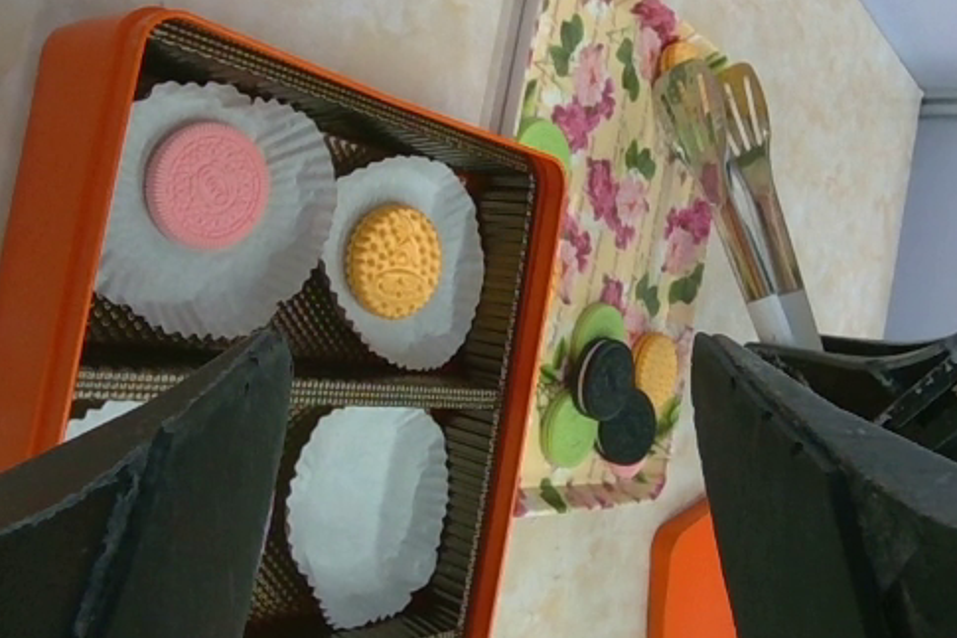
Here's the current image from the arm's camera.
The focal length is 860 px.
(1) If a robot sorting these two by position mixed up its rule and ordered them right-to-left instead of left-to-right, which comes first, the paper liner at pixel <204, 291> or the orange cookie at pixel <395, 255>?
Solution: the orange cookie
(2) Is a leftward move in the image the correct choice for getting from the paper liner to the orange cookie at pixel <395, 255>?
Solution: no
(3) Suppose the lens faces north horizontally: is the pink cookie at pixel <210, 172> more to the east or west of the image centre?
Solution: west
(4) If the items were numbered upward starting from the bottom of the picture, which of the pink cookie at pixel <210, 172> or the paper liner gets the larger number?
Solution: the pink cookie
